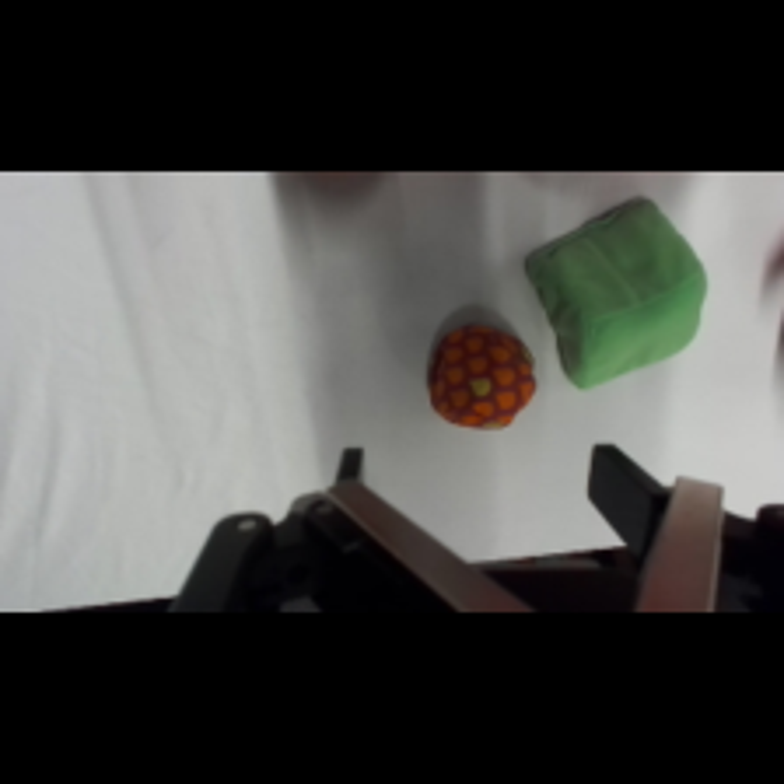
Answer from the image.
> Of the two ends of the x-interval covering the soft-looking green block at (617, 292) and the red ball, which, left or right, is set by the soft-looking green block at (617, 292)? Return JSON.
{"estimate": "right"}
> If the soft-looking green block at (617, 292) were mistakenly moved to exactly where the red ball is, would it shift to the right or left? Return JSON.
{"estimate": "left"}
